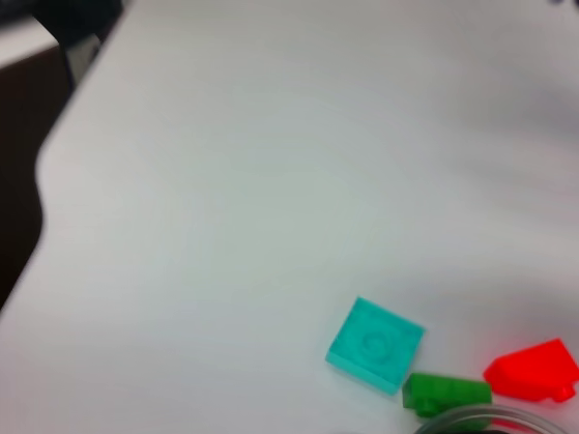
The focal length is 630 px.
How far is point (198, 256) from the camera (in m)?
0.297
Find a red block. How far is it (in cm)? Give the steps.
Position in the image: (541, 372)
Endpoints: (524, 350), (540, 400)
Size in pixels = √((540 − 524)² + (400 − 350)²) = 52 px
Real size ≈ 2.1 cm
Depth = focal length × real size ÷ size in pixels = 630 × 2.1 ÷ 52 = 25.4 cm
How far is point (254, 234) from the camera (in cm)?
30.6
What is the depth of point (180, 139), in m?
0.341
